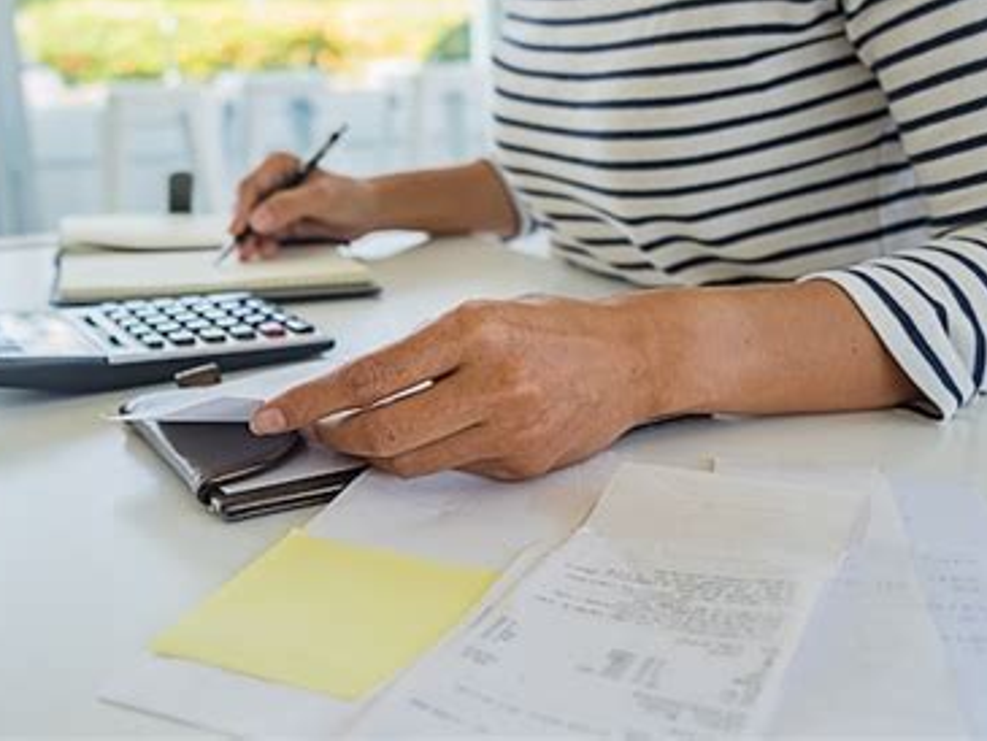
[INFO] the yellow sticky note located at <325, 615> depth (from camera): 68.4 cm
[INFO] the notebook located at <190, 263> depth (from camera): 109.9 cm
[INFO] the cuff of sleeve located at <907, 336> depth (from camera): 83.0 cm
[INFO] the calculator located at <125, 342> depth (from camera): 90.8 cm
[INFO] the spot at <388, 523> depth (from camera): 74.5 cm
